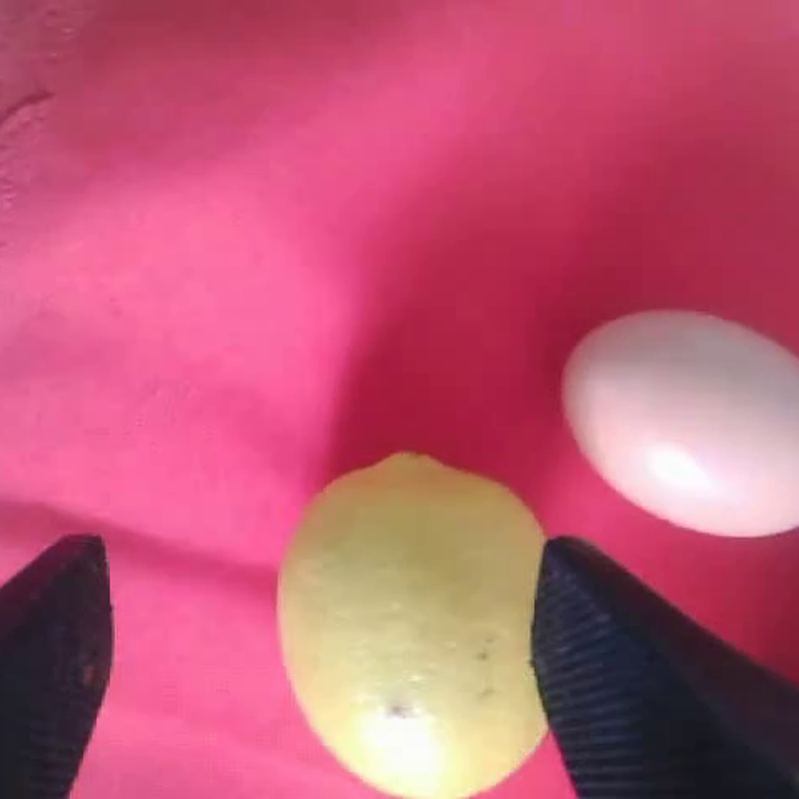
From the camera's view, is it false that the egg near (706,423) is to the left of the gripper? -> Yes
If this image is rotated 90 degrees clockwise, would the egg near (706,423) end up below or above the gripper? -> Below
